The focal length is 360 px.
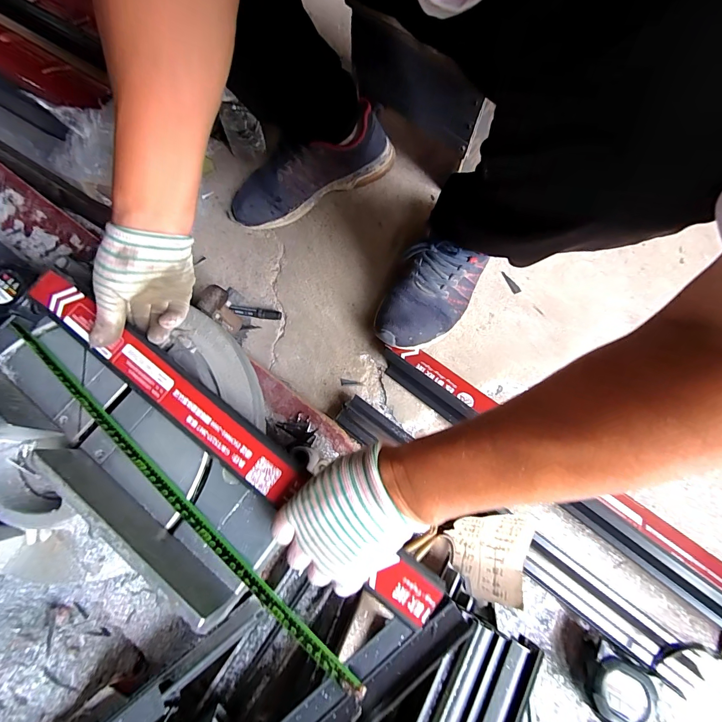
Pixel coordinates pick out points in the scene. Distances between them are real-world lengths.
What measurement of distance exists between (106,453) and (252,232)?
0.39 m

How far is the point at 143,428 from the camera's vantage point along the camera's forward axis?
1.298ft

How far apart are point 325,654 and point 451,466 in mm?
220

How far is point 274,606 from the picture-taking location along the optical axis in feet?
1.09

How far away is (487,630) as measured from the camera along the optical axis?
36.6 cm

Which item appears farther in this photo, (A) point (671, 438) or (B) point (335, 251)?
(B) point (335, 251)

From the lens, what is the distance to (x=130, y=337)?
0.38 meters

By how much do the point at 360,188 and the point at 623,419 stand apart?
56.0 centimetres

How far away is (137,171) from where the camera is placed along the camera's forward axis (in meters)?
0.31

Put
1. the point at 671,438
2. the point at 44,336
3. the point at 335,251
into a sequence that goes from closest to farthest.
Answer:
the point at 671,438 → the point at 44,336 → the point at 335,251

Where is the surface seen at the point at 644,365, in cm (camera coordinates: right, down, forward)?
(15.2, 0.3, 19.2)

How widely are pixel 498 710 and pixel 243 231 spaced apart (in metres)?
0.70

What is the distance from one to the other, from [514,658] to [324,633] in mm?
192

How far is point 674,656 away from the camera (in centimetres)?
38.2

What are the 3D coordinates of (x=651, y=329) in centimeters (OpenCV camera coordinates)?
(17.1, -1.8, 21.1)

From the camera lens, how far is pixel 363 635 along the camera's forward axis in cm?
39.2

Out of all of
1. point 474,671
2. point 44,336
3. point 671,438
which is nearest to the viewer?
point 671,438

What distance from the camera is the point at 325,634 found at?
36.3cm

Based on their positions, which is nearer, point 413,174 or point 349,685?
point 349,685

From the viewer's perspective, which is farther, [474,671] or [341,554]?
[474,671]

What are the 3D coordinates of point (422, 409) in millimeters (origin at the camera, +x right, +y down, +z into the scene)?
(85, 68, 496)

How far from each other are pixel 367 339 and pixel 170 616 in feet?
1.36

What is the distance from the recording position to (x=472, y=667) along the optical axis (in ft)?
1.16
